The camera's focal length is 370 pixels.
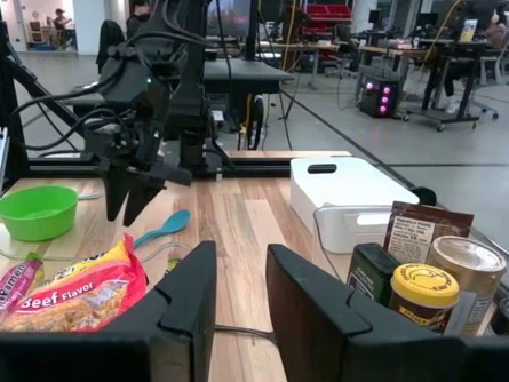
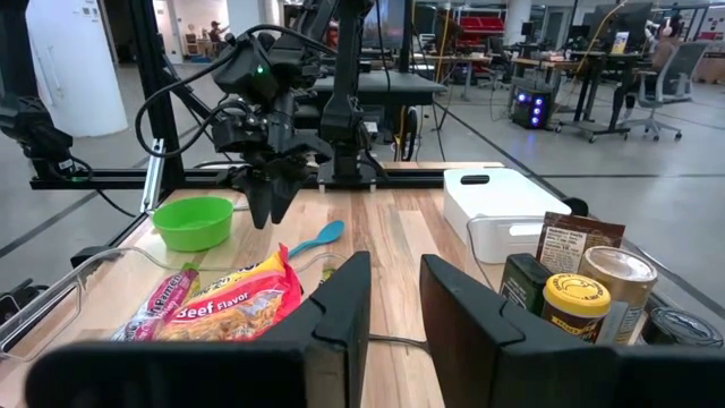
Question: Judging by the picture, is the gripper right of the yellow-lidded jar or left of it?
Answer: left

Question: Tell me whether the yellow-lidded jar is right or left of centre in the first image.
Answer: right

